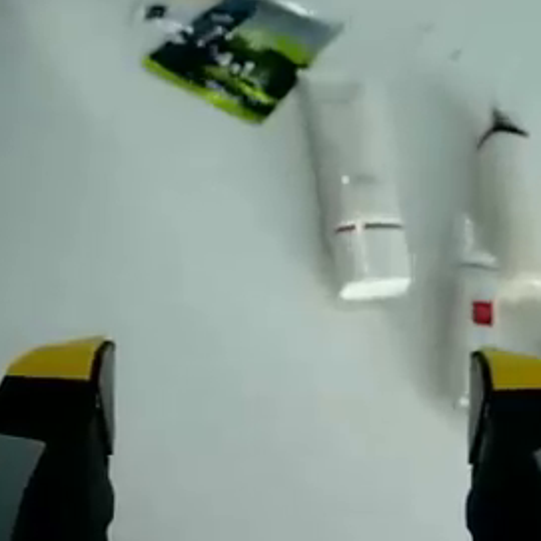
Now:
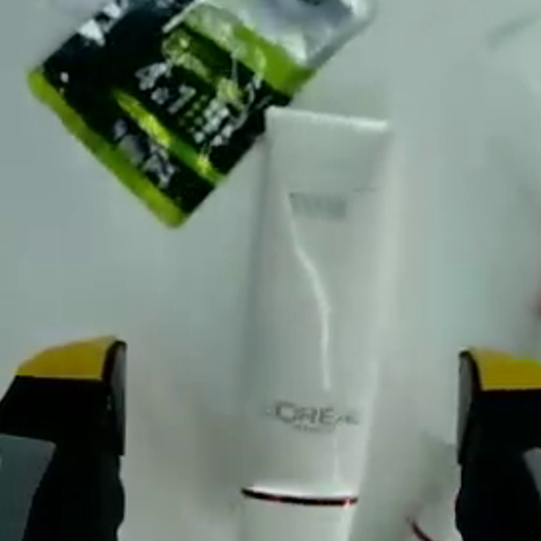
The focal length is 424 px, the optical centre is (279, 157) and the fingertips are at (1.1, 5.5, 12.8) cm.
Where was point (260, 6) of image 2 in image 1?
[279, 26]
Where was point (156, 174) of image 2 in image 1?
[241, 101]
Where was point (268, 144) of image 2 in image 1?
[302, 86]
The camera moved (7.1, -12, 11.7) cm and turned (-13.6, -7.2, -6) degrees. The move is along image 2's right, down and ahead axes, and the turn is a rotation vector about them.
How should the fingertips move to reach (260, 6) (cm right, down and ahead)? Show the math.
In image 1: (279, 26)
Lens distortion: small
Without the rotation = (279, 26) rotated by (13.6, 7.2, 6) degrees = (357, -94)
Disparity in y = -94 − 6 = -100 px
Pixels from centre = -94 − 157 = -251 px
Depth = (focal length × move down − pixels from centre × move ahead) / disparity = (424 × (-12) − (-251) × 11.7) / (-100) = (-5088 − (-2936.7)) / (-100) = -2151.3 / (-100) = 21.5 cm
Right of the camera ≈ -1.0 cm
Down from the camera ≈ -8.0 cm
From the fingertips = (right, down, depth) − fingertips = (-1.0, -8.0, 21.5) − (1.1, 5.5, 12.8) = (-2.1, -13.5, 8.7) cm
Between the fingers? no
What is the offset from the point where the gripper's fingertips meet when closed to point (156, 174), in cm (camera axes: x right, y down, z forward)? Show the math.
In image 1: (241, 101)
Lens distortion: small
Without the rotation = (241, 101) rotated by (13.6, 7.2, 6) degrees = (306, -8)
Disparity in y = -8 − 174 = -182 px
Pixels from centre = -8 − 157 = -165 px
Depth = (focal length × move down − pixels from centre × move ahead) / disparity = (424 × (-12) − (-165) × 11.7) / (-182) = (-5088 − (-1930.5)) / (-182) = -3157.5 / (-182) = 17.3 cm
Right of the camera ≈ -5.2 cm
Down from the camera ≈ 0.7 cm
From the fingertips = (right, down, depth) − fingertips = (-5.2, 0.7, 17.3) − (1.1, 5.5, 12.8) = (-6.3, -4.8, 4.5) cm
Between the fingers? no
